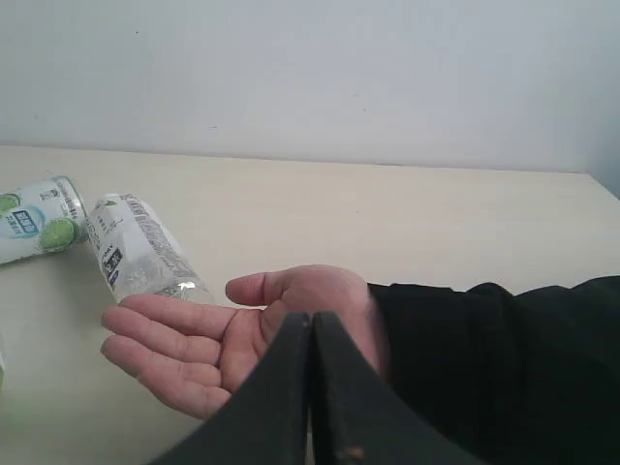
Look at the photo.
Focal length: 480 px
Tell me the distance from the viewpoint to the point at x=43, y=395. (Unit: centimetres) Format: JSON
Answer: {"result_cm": 33.7}
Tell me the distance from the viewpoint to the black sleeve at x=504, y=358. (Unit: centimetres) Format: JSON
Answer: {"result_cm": 22.3}
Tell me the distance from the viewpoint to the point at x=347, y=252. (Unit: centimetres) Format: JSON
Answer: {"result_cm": 51.1}
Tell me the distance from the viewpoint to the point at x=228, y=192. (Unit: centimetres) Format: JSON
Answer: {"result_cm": 61.5}
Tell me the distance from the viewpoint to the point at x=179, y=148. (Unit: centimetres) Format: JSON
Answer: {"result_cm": 70.6}
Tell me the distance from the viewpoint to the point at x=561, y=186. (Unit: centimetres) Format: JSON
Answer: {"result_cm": 66.9}
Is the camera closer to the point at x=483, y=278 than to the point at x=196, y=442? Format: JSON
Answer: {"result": false}
